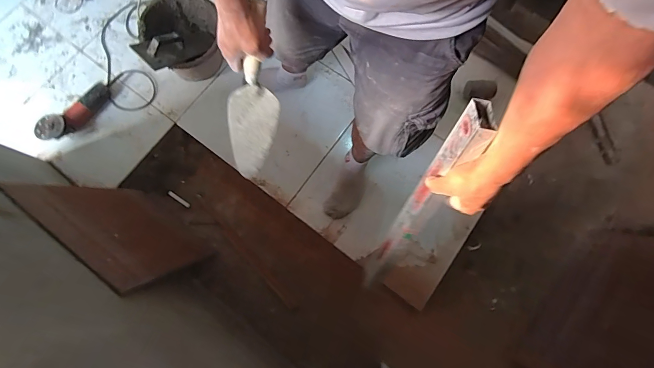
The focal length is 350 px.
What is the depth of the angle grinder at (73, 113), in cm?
120.0
